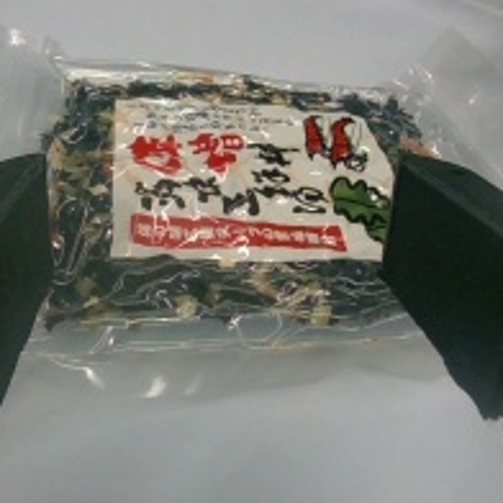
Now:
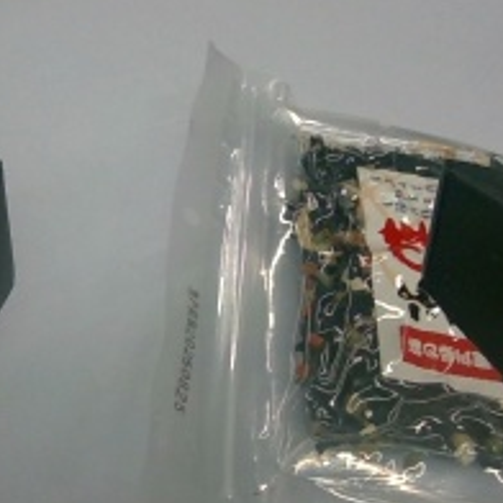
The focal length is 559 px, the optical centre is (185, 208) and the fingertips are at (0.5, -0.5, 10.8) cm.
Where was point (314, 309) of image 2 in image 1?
[55, 215]
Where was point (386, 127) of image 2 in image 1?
[149, 64]
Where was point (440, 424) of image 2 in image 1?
[162, 288]
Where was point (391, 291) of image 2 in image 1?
[129, 190]
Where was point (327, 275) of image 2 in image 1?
[72, 187]
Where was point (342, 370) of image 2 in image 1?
[77, 260]
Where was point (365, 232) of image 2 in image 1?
[114, 148]
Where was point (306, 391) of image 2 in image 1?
[49, 282]
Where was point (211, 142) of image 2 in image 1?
out of view
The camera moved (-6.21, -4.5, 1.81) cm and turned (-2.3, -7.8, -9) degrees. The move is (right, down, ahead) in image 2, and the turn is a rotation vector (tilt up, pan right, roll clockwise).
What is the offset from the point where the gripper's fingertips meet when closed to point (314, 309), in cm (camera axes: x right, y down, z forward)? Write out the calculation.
In image 1: (55, 215)
Lens distortion: small
Corrected for the turn = (55, 215) rotated by (2.3, 7.8, 9) degrees = (135, 179)
Parallax in x = 135 - 314 = -179 px
Pixels from centre = 135 - 185 = -50 px
Depth = (focal length * move right - pixels from centre * move ahead) / parallax = (559 * (-6.21) - (-50) * 1.81) / (-179) = (-3471.39 - (-90.5)) / (-179) = -3380.89 / (-179) = 18.9 cm
Right of the camera = (x - centre x) * depth / focal length = (314 - 185) * 18.9 / 559 = 4.4 cm
Down from the camera = (y - centre y) * depth / focal length = (309 - 208) * 18.9 / 559 = 3.4 cm
Offset = (right, down, depth) - fingertips = (4.4, 3.4, 18.9) - (0.5, -0.5, 10.8) = (3.9, 3.9, 8.1) cm
Would the fingertips close on that exact spot? no
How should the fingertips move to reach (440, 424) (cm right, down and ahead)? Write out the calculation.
In image 1: (162, 288)
Lens distortion: small
Corrected for the turn = (162, 288) rotated by (2.3, 7.8, 9) degrees = (227, 267)
Parallax in x = 227 - 440 = -213 px
Pixels from centre = 227 - 185 = 42 px
Depth = (focal length * move right - pixels from centre * move ahead) / parallax = (559 * (-6.21) - 42 * 1.81) / (-213) = (-3471.39 - 76.02) / (-213) = -3547.41 / (-213) = 16.7 cm
Right of the camera = (x - centre x) * depth / focal length = (440 - 185) * 16.7 / 559 = 7.6 cm
Down from the camera = (y - centre y) * depth / focal length = (424 - 208) * 16.7 / 559 = 6.5 cm
Offset = (right, down, depth) - fingertips = (7.6, 6.5, 16.7) - (0.5, -0.5, 10.8) = (7.1, 7.0, 5.9) cm
Would the fingertips close on that exact spot? no
